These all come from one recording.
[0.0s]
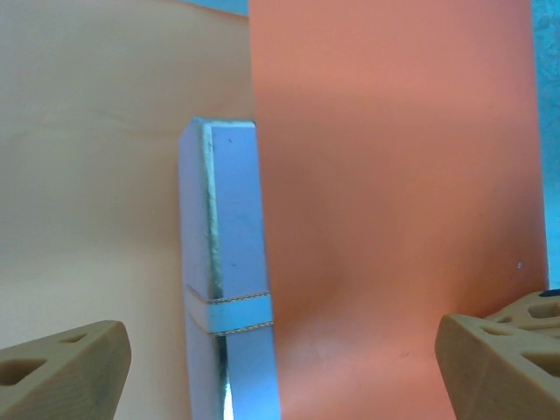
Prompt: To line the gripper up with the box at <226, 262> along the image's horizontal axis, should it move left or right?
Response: left

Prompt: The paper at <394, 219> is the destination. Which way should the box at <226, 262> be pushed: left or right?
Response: right

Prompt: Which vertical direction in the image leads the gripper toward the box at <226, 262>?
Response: up

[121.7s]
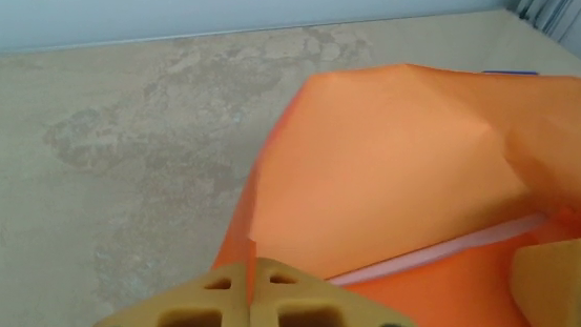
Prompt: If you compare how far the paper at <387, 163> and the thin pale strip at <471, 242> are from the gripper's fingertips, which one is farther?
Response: the thin pale strip

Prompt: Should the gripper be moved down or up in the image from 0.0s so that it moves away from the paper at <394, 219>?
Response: down

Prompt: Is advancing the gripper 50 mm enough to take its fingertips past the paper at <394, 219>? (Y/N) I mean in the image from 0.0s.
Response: Y

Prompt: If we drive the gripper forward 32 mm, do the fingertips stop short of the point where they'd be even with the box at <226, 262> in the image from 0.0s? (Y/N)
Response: N

